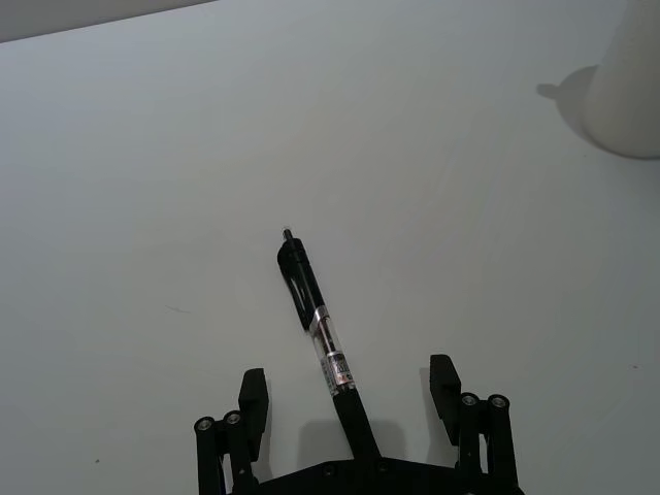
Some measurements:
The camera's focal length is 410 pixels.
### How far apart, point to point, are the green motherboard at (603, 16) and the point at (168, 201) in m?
This photo doesn't show any green motherboard.

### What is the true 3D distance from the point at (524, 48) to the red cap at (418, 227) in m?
This image doesn't seem to have a red cap in it.

### Where in the image do you see the black pen, and how far from the camera (in m)?
(315, 321), 0.198 m

